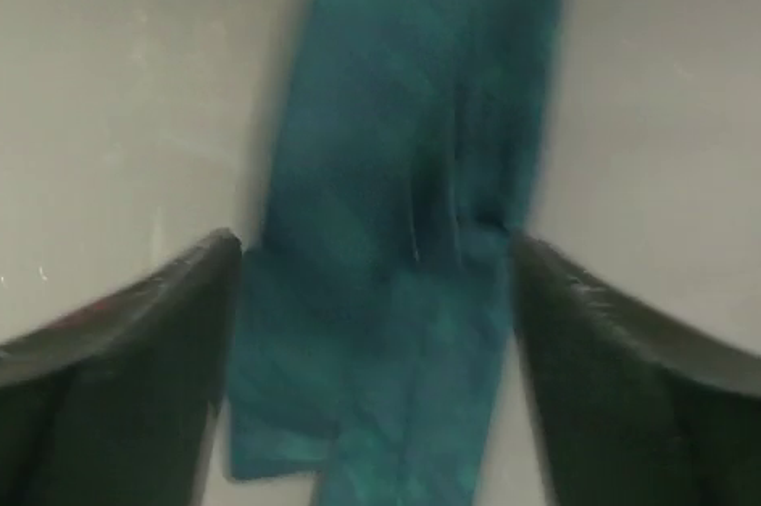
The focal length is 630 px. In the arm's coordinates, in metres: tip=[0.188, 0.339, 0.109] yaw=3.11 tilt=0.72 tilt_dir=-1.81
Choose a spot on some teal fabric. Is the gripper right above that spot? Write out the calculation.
Teal fabric: pixel (374, 319)
Where the gripper would land: (333, 173)
Offset right in the picture: about 0.016 m
Offset up in the picture: about -0.060 m
Picture right, in the arm's axes = (cos(yaw), sin(yaw)) = (cos(3.11), sin(3.11)) = (-1.000, 0.032)
Picture up, in the arm's axes = (-sin(yaw), cos(yaw)) = (-0.032, -1.000)
Move = offset right * picture right + offset up * picture up = 0.016 * (-1.000, 0.032) + (-0.060) * (-0.032, -1.000) = (-0.014, 0.061) m
Target = tip + move = (0.188, 0.339) + (-0.014, 0.061) = (0.174, 0.400) m
Distance to move = sqrt((-0.014)^2 + 0.061^2) = 0.063 m
Lined up (within 0.02 m)? 0.063 >= 0.02, so no
